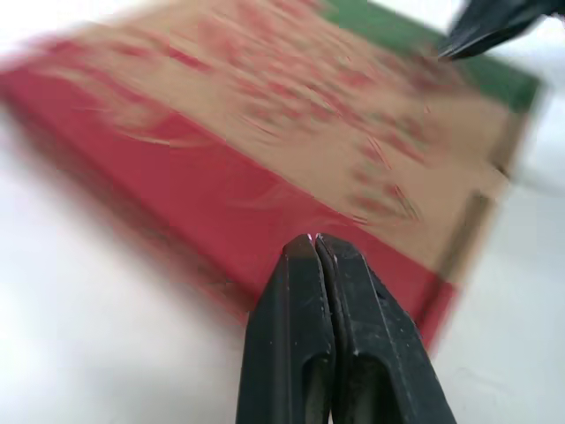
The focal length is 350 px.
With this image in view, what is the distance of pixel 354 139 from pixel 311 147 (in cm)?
2.1

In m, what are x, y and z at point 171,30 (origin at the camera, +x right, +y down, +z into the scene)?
(-0.060, -0.098, 0.185)

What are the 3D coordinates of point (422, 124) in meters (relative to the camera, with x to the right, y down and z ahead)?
(0.064, -0.041, 0.161)

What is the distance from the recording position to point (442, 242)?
0.126m

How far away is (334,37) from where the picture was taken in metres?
0.201

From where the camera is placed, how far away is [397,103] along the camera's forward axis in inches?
6.58

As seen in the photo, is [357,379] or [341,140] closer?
[357,379]

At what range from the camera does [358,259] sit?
0.243 ft

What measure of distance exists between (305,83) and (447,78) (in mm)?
74

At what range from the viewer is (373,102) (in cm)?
16.7

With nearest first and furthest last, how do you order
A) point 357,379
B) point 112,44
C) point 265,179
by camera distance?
point 357,379, point 265,179, point 112,44

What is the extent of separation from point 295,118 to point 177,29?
0.090m

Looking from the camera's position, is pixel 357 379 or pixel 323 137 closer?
pixel 357 379

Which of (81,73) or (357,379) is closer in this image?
(357,379)

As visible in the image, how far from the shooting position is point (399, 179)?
13.9 cm

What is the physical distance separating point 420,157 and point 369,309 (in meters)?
0.104

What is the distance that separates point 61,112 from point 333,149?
111mm

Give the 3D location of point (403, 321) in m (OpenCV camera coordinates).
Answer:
(0.021, 0.019, 0.063)

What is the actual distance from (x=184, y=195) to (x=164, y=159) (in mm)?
20

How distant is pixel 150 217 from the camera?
0.398 feet

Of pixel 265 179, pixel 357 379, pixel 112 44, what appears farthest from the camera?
pixel 112 44

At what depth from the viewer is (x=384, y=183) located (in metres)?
0.137

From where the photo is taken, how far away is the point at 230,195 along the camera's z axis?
0.124 meters
